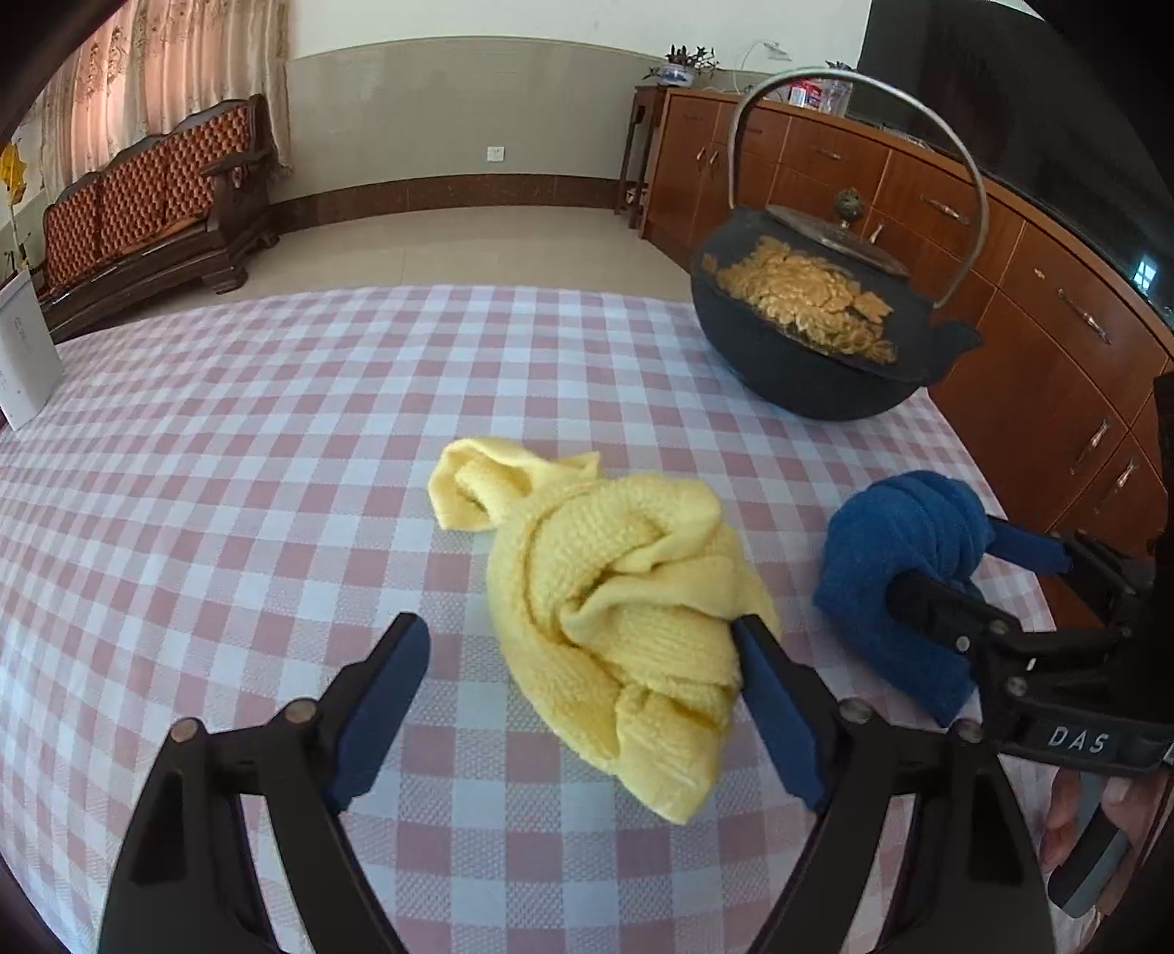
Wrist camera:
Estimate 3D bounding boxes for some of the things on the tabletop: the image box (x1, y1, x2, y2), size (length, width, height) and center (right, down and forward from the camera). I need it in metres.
1. yellow towel: [429, 438, 779, 823], [0.121, 0.058, 0.054], [-0.007, 0.027, 0.113] m

